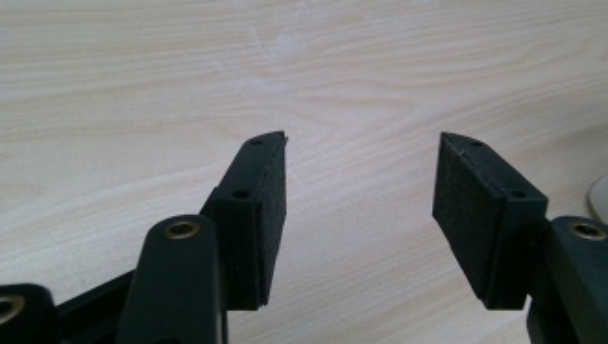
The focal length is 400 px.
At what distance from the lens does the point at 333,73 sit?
0.246m

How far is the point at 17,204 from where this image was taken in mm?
172

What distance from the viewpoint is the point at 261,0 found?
27.2 centimetres

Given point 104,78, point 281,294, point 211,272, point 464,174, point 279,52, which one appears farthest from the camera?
point 279,52

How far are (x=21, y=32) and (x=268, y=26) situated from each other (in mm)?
134

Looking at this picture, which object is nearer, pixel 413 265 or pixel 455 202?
pixel 455 202

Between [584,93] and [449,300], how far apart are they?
21.6 centimetres

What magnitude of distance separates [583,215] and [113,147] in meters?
0.255

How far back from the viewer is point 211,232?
0.075 m

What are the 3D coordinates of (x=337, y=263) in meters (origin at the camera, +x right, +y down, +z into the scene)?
(0.015, 0.041, 0.180)

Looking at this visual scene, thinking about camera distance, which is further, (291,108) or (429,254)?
(291,108)

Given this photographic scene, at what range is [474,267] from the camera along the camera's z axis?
0.088 m

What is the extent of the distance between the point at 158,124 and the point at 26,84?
66mm

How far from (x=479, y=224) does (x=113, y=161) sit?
0.536 ft

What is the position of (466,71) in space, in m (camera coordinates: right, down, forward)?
(0.114, -0.071, 0.272)

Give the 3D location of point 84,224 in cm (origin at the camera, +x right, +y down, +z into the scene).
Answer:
(-9.0, 2.2, 17.2)

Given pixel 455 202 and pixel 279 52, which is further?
pixel 279 52

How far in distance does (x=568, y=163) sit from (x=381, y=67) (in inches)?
5.28

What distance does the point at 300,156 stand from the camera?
20.8 centimetres

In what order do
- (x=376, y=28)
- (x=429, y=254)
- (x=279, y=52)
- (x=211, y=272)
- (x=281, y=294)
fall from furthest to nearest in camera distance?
(x=376, y=28), (x=279, y=52), (x=429, y=254), (x=281, y=294), (x=211, y=272)

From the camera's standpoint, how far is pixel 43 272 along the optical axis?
160 millimetres

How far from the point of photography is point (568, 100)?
0.277 m

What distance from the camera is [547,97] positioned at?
274 mm
